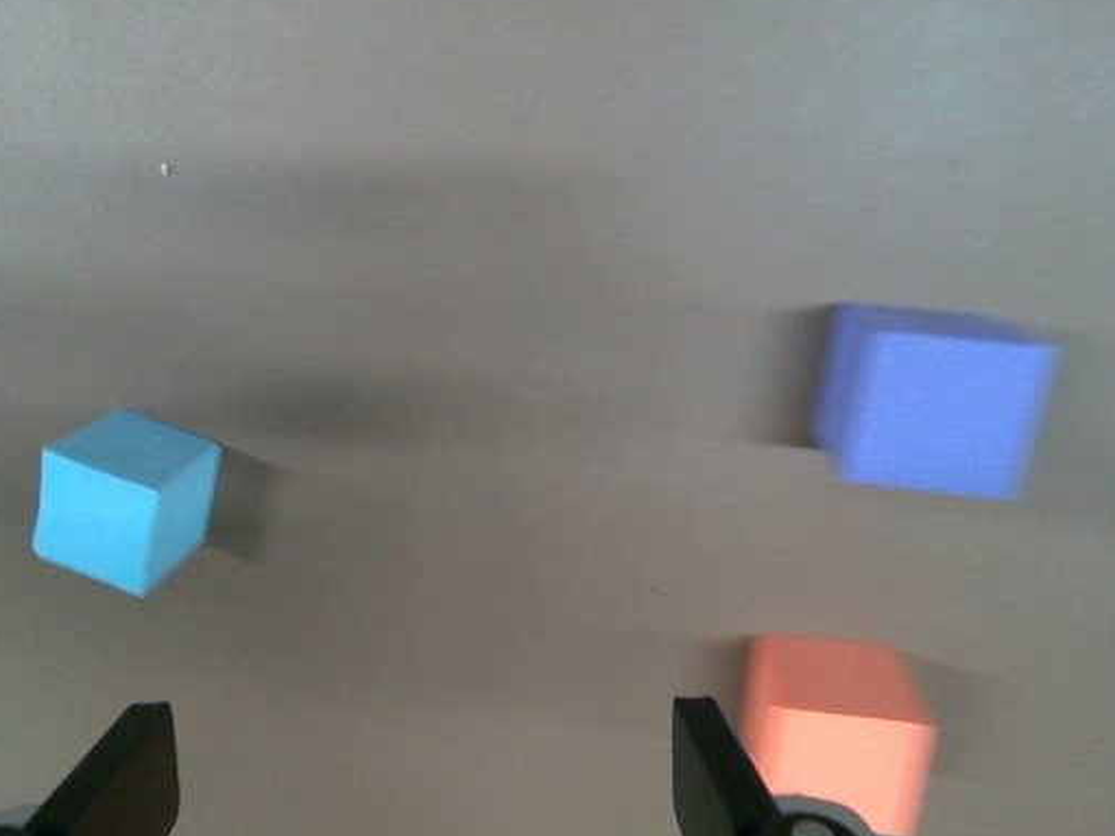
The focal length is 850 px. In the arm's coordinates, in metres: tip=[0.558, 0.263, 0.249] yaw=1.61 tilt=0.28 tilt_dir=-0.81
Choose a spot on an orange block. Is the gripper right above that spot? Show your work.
Orange block: pixel (836, 721)
Going straight down, the gripper lands at: (565, 378)
Gap right in the image: about 0.126 m
Gap up in the image: about -0.132 m
Image right, in the arm's axes = (cos(yaw), sin(yaw)) = (cos(1.61), sin(1.61)) = (-0.039, 0.999)
Image up, in the arm's axes = (-sin(yaw), cos(yaw)) = (-0.999, -0.039)
Move = gap right * image right + gap up * image up = 0.126 * (-0.039, 0.999) + (-0.132) * (-0.999, -0.039) = (0.127, 0.131) m
Goal = tip + move = (0.558, 0.263) + (0.127, 0.131) = (0.685, 0.394) m
Distance to move = sqrt(0.127^2 + 0.131^2) = 0.182 m
Lined up (within 0.02 m)? 0.182 >= 0.02, so no
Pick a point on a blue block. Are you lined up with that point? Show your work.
Blue block: pixel (129, 481)
Going straight down, the gripper lands at: (565, 378)
Gap right in the image: about -0.196 m
Gap up in the image: about -0.043 m
Image right, in the arm's axes = (cos(yaw), sin(yaw)) = (cos(1.61), sin(1.61)) = (-0.039, 0.999)
Image up, in the arm's axes = (-sin(yaw), cos(yaw)) = (-0.999, -0.039)
Move = gap right * image right + gap up * image up = -0.196 * (-0.039, 0.999) + (-0.043) * (-0.999, -0.039) = (0.051, -0.194) m
Goal = tip + move = (0.558, 0.263) + (0.051, -0.194) = (0.609, 0.069) m
Distance to move = sqrt(0.051^2 + (-0.194)^2) = 0.201 m
Lined up (within 0.02 m)? 0.201 >= 0.02, so no
